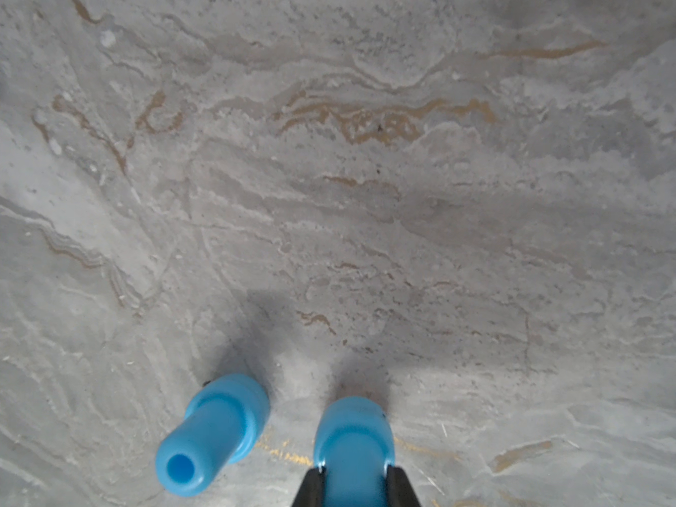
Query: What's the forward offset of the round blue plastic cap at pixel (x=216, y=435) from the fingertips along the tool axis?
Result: 1.1 cm
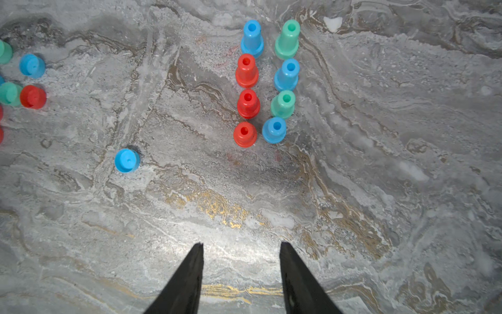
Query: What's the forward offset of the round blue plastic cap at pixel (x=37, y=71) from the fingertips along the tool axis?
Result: 17.0 cm
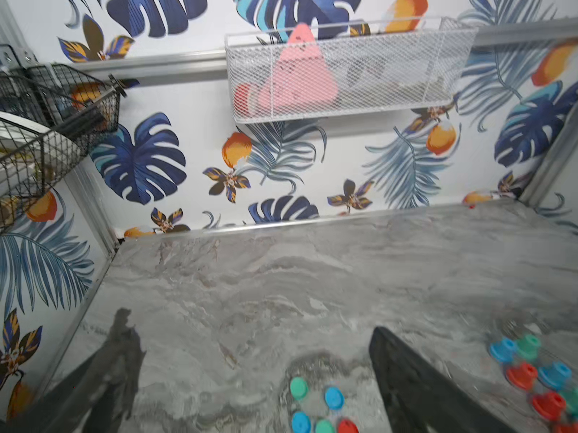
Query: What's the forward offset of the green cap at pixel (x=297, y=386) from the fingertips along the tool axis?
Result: 14.4 cm
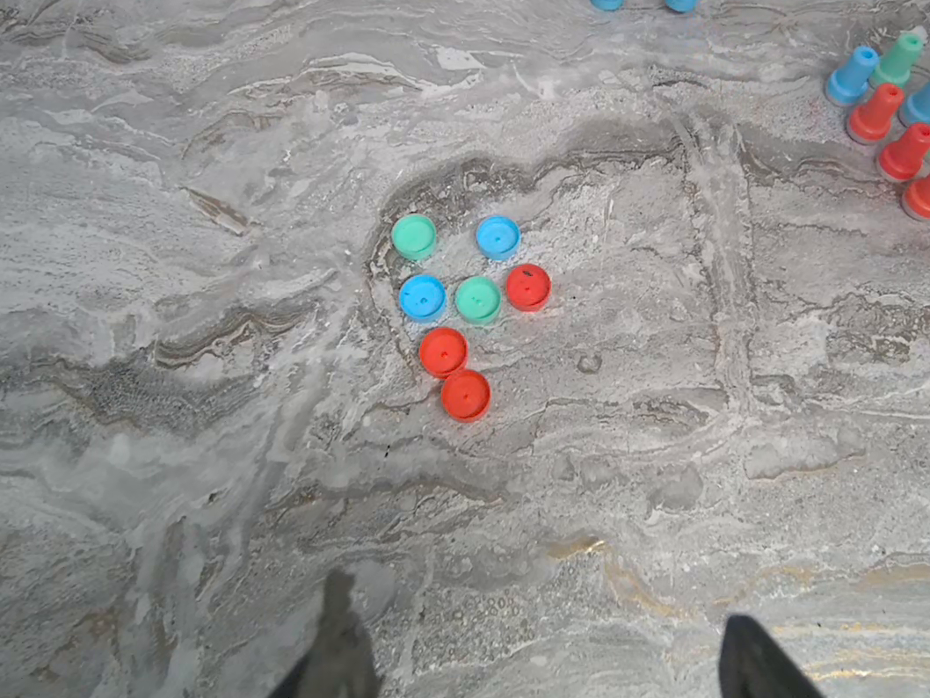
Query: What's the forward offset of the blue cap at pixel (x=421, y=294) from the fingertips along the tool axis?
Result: 24.7 cm
